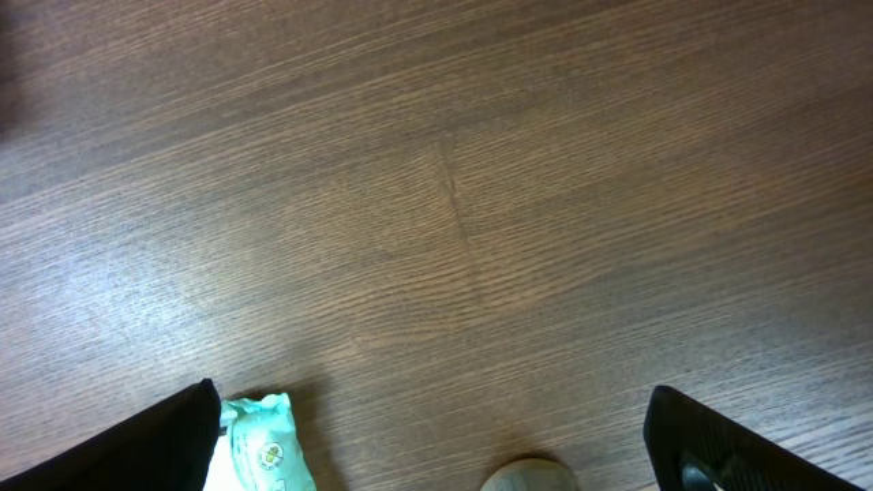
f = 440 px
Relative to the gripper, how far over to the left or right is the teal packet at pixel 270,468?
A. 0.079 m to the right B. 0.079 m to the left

B.

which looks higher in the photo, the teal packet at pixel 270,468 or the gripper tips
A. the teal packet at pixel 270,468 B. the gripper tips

B.

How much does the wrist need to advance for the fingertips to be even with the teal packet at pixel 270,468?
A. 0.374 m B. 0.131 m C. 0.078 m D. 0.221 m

C.

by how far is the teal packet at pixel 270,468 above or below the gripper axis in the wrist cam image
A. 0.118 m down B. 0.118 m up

A.

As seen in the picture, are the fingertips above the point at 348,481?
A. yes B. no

A.

